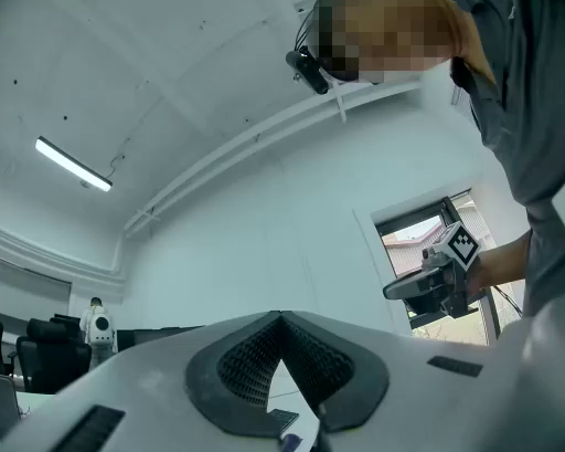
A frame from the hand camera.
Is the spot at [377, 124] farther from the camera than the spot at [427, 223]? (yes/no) Yes.
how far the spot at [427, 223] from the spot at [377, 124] 1.21 meters.
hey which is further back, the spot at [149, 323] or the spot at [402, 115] The spot at [149, 323].
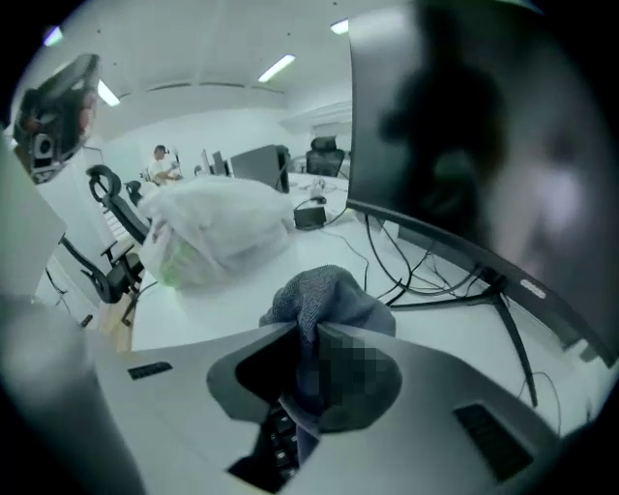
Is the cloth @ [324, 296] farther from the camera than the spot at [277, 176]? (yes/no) No.
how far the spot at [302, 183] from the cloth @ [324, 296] 0.98 meters.
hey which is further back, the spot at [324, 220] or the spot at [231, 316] The spot at [324, 220].
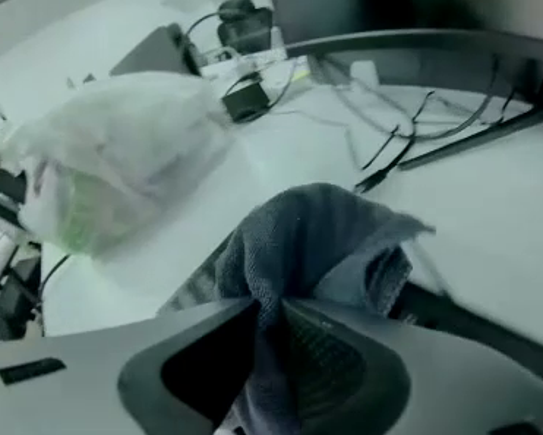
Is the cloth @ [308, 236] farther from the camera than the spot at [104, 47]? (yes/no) No.
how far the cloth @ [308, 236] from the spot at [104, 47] 4.85 meters.
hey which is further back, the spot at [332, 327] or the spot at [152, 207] The spot at [152, 207].
